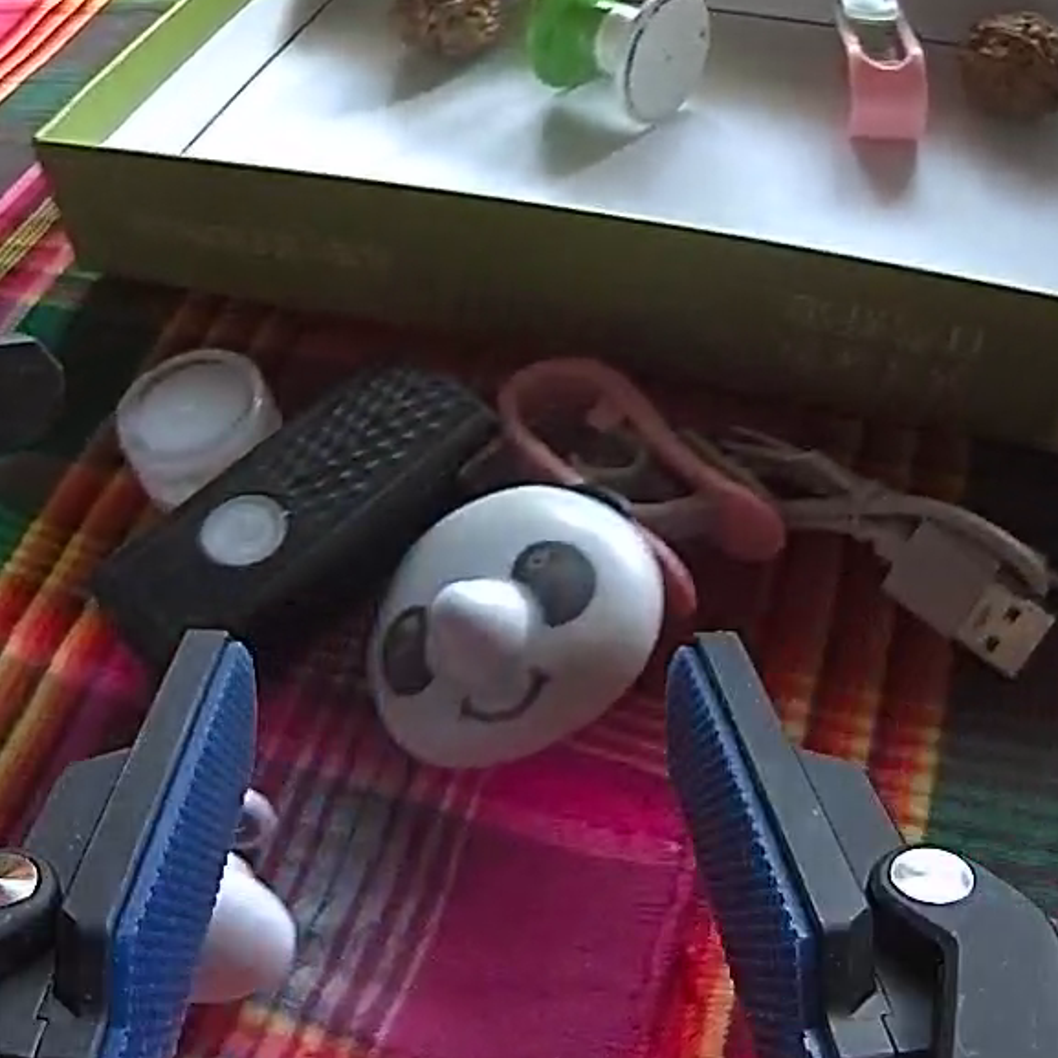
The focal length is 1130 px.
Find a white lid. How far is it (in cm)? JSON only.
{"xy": [195, 426], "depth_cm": 18.8}
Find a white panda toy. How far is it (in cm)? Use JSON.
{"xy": [506, 622], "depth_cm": 14.7}
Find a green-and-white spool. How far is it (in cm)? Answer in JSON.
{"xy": [615, 41], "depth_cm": 24.3}
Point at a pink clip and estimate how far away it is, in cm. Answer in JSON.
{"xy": [882, 77], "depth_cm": 23.5}
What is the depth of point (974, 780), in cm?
14.5
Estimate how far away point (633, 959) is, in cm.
13.4
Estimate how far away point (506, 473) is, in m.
0.176
